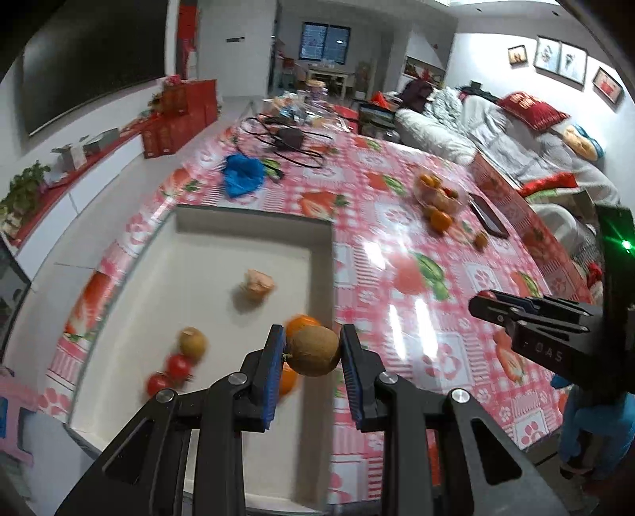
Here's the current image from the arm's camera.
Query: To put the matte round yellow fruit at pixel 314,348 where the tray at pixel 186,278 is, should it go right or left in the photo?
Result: left
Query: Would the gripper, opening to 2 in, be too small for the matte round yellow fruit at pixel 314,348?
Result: Nope
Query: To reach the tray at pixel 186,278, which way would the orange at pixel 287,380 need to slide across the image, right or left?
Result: left
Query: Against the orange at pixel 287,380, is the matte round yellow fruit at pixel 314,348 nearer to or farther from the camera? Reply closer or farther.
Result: closer
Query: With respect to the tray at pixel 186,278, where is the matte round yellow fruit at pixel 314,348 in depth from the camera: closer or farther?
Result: closer
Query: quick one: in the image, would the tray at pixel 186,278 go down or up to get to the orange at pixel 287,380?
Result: down
